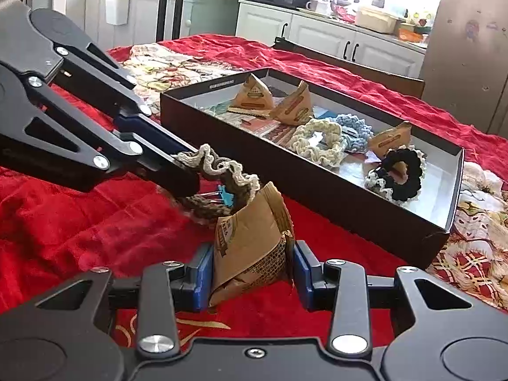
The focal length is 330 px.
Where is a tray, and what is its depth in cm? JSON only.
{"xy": [414, 230], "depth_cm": 22.8}
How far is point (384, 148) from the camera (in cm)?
35.3
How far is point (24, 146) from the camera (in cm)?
10.9
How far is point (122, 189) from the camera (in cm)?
26.6
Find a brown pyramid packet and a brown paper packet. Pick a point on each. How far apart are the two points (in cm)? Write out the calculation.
Brown pyramid packet: at (252, 97), depth ≈ 41.6 cm
Brown paper packet: at (252, 240), depth ≈ 12.7 cm
Difference in the image plane ≈ 12.0 cm
Depth difference = 41.6 - 12.7 = 28.9 cm
Straight-line distance = √(difference in the image plane² + depth difference²) = √(12.0² + 28.9²) = 31.3 cm
